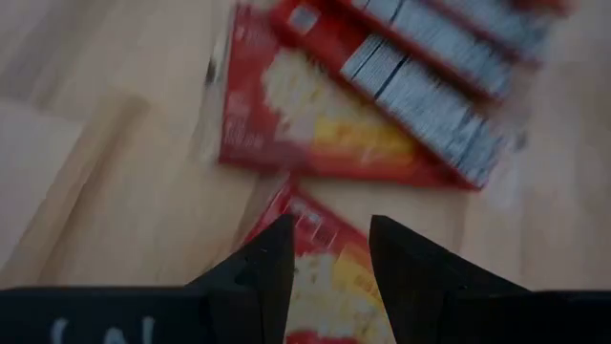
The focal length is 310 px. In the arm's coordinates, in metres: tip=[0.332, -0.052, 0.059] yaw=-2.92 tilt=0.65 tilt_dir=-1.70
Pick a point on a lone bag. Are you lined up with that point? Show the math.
Lone bag: at (320, 288)
Where the gripper would land if lowered straight down: (301, 238)
Gap right in the picture ~ 0.011 m
Gap up in the picture ~ -0.026 m
Picture right, in the arm's axes = (cos(yaw), sin(yaw)) = (cos(-2.92), sin(-2.92)) = (-0.976, -0.220)
Picture up, in the arm's axes = (-sin(yaw), cos(yaw)) = (0.220, -0.976)
Move = gap right * picture right + gap up * picture up = 0.011 * (-0.976, -0.220) + (-0.026) * (0.220, -0.976) = (-0.016, 0.023) m
Target = tip + move = (0.332, -0.052) + (-0.016, 0.023) = (0.316, -0.029) m
Length of the move = sqrt((-0.016)**2 + 0.023**2) = 0.028 m
Lined up (within 0.02 m)? 0.028 >= 0.02, so no
